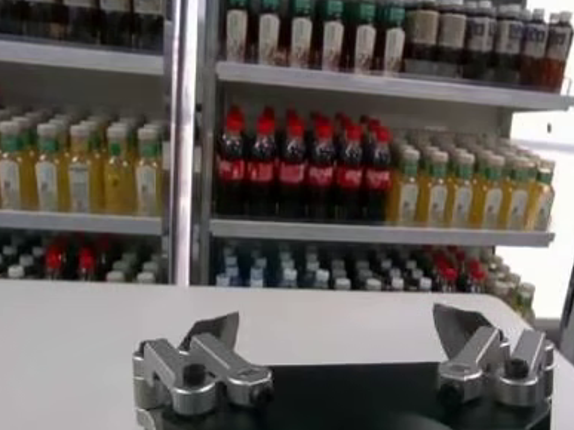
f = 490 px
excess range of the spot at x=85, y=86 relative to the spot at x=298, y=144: 24 cm
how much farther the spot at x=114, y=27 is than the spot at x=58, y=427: 72 cm
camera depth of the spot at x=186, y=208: 104 cm
